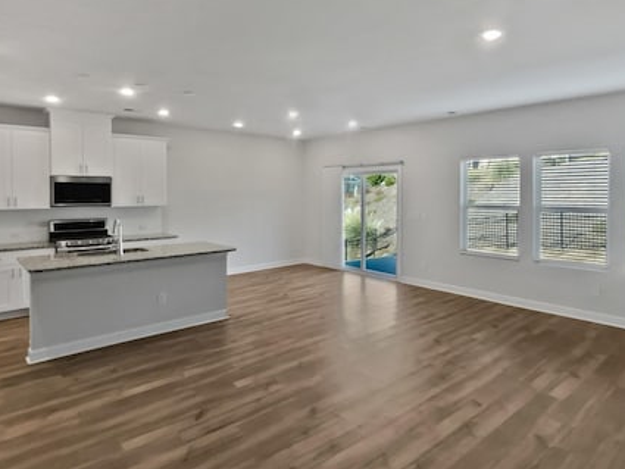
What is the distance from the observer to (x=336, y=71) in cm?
448

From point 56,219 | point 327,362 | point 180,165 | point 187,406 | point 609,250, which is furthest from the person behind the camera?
point 180,165

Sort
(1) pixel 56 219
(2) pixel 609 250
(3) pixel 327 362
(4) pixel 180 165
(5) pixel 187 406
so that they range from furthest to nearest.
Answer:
(4) pixel 180 165 > (1) pixel 56 219 > (2) pixel 609 250 > (3) pixel 327 362 > (5) pixel 187 406

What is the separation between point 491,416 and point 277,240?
7.03 meters

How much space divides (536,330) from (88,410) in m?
4.60

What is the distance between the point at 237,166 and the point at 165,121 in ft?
5.54

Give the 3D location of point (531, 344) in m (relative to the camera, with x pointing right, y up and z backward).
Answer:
(2.32, -1.17, -4.42)

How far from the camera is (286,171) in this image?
9.72 metres

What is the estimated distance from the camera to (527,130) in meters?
5.98

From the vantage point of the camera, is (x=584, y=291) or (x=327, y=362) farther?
(x=584, y=291)

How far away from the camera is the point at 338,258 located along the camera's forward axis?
9214mm

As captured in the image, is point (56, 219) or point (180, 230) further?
point (180, 230)

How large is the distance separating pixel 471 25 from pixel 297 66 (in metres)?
1.68

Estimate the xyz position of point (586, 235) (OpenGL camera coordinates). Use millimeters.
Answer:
(3477, -27, -5382)

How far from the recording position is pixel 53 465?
2524 millimetres

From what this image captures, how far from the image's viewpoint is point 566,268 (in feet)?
18.2

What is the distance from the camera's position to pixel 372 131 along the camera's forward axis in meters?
8.33

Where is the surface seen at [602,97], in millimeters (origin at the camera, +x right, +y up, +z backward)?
(3489, 1627, -5229)

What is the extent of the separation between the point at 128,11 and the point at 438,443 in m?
3.49

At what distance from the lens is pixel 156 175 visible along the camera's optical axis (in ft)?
24.0

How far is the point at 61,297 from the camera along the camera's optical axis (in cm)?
444

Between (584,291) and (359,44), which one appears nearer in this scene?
(359,44)

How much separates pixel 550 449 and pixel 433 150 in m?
5.47
